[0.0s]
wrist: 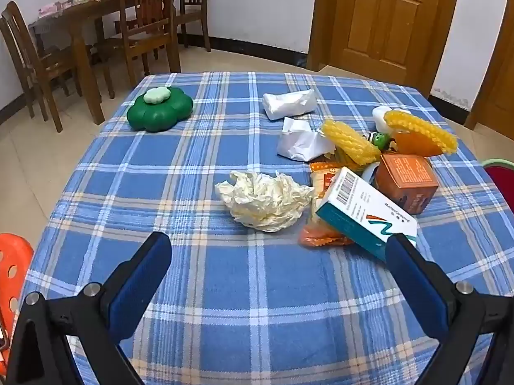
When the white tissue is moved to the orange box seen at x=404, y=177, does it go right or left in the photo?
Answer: right
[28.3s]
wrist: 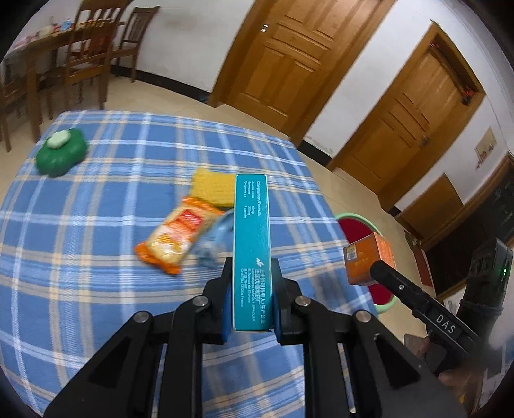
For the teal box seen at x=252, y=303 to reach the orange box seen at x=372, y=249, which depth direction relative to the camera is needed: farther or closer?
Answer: farther
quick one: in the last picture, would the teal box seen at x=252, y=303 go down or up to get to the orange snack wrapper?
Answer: up
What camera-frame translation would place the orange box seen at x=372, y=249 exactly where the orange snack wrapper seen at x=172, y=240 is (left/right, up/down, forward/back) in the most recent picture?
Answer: left by 7.7 inches; up by 0.4 inches; forward by 0.4 inches
